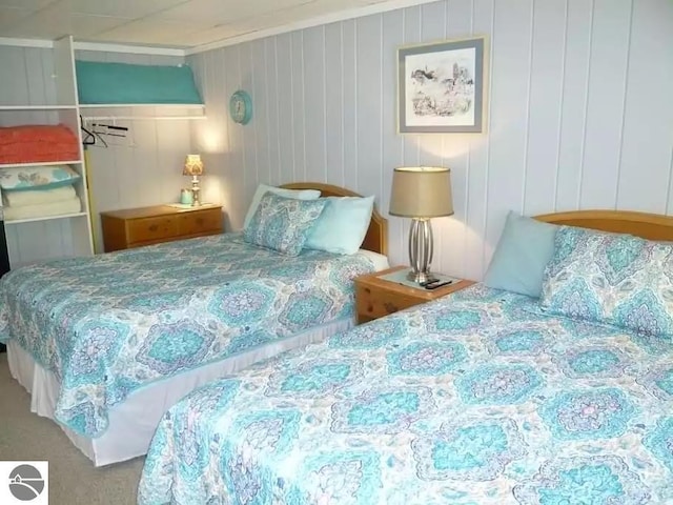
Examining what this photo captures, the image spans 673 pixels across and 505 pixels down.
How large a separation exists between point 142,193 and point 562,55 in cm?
337

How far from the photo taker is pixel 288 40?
3918 mm

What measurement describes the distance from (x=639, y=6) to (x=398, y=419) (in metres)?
1.93

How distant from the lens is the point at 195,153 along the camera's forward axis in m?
4.98

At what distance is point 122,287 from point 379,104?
5.69 feet

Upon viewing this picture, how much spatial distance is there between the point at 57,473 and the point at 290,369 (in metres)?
1.29

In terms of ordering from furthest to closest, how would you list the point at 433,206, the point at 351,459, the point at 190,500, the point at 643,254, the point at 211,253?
the point at 211,253 → the point at 433,206 → the point at 643,254 → the point at 190,500 → the point at 351,459

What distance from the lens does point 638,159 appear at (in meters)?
2.47

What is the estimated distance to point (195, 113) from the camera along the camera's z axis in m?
4.86

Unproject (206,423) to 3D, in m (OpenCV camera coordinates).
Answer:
(-0.35, 0.46, 1.62)

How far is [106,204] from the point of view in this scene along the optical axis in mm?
4645

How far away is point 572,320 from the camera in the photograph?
2.28 meters

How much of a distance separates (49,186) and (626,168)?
349cm

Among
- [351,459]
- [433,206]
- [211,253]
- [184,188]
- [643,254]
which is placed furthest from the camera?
[184,188]

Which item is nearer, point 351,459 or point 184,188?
point 351,459

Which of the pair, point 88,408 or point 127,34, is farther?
point 127,34

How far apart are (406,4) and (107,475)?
2.68 meters

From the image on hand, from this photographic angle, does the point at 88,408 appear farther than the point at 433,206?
No

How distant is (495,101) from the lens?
9.55 feet

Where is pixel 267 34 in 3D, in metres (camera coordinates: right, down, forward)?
(-0.46, -1.47, 4.04)

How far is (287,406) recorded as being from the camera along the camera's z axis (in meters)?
1.63

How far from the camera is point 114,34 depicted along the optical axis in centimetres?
396

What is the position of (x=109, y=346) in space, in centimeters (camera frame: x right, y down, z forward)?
(-91, 38, 240)
